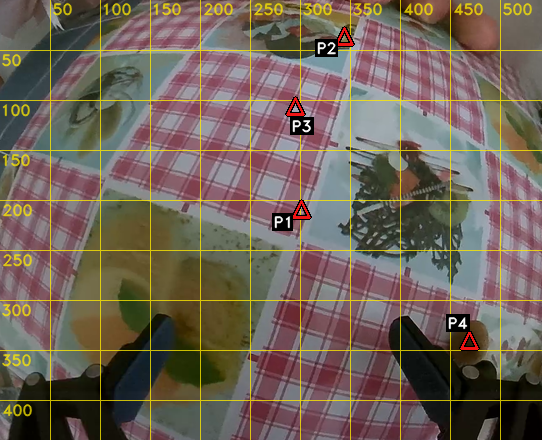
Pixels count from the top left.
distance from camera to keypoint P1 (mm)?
about 131 millimetres

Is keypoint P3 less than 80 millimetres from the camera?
nope

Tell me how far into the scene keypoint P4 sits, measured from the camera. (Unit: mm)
about 93 millimetres

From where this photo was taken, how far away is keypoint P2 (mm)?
about 176 millimetres

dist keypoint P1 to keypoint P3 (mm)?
about 69 millimetres

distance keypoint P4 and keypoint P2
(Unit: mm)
about 241 millimetres

